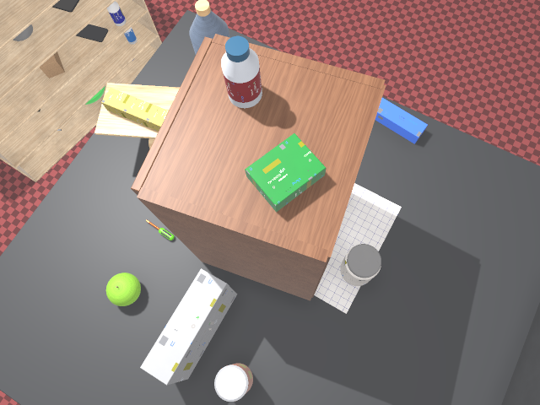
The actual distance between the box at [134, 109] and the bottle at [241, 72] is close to 475 millimetres.
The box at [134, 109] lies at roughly 955 millimetres from the camera.
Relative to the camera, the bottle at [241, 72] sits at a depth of 560 millimetres.
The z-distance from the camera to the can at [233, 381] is 834 millimetres.
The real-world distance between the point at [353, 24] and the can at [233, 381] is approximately 1937 millimetres.
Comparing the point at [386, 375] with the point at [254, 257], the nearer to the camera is the point at [254, 257].
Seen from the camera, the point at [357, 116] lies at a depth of 622 millimetres.
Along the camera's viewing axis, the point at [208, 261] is 989 millimetres out.
